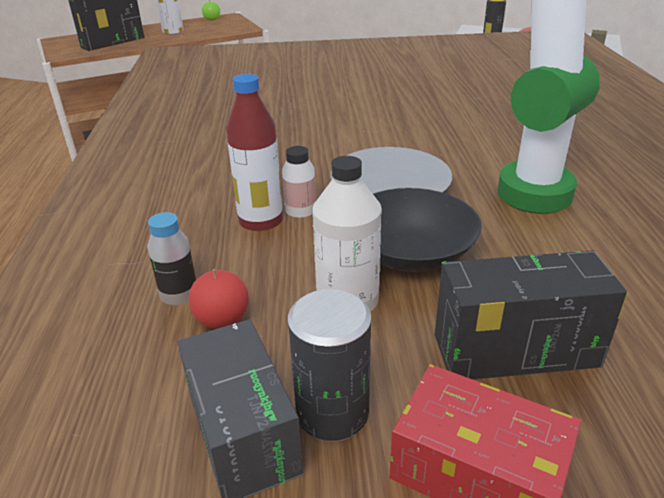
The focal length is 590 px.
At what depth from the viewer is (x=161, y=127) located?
1077 mm

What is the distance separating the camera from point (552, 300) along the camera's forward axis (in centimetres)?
51.4

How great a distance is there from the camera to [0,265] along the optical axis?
2216 millimetres

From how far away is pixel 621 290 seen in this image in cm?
52.0

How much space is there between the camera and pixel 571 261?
55.5cm

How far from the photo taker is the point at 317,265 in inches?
24.62

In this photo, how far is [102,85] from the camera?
2010 millimetres

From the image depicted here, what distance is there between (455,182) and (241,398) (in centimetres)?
54.3

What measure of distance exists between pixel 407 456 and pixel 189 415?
0.677 feet

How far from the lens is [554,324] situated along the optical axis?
532 mm

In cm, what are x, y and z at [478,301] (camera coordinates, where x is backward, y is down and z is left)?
(-51.1, 4.6, -12.7)

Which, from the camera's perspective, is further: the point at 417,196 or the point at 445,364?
the point at 417,196

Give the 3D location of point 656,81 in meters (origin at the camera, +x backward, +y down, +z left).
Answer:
(-1.212, -0.345, -0.670)

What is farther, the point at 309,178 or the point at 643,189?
the point at 643,189

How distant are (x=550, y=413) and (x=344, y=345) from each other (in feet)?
0.554

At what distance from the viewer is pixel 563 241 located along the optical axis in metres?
0.750

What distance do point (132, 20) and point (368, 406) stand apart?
1.747 metres

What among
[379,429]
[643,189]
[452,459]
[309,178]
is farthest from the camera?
[643,189]

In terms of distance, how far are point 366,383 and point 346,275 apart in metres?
0.145

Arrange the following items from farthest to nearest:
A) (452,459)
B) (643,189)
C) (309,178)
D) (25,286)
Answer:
1. (643,189)
2. (309,178)
3. (25,286)
4. (452,459)

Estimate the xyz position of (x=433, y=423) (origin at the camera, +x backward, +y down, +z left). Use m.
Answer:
(-0.449, 0.133, -0.078)

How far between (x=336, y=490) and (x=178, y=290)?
0.961 ft
